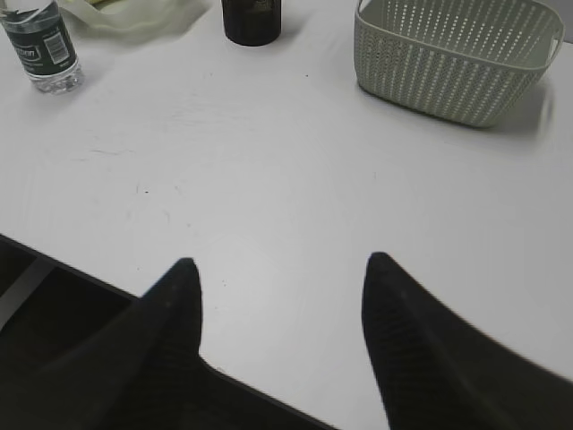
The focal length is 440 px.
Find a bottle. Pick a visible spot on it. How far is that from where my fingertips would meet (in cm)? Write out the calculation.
Where the fingertips would meet: at (283, 290), depth ≈ 12.1 cm
Bottle: at (32, 22), depth ≈ 44.7 cm
Ahead = object depth - fingertip depth = 44.7 - 12.1 = 32.6 cm
Right of the fingertips ≈ -25.7 cm
Down from the fingertips ≈ -20.3 cm
Total distance = √(ahead² + right² + down²) = √(32.6² + (-25.7)² + (-20.3)²) = 46.2 cm
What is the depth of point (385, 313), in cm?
10.2
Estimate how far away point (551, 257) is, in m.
0.385
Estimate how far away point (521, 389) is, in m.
0.063
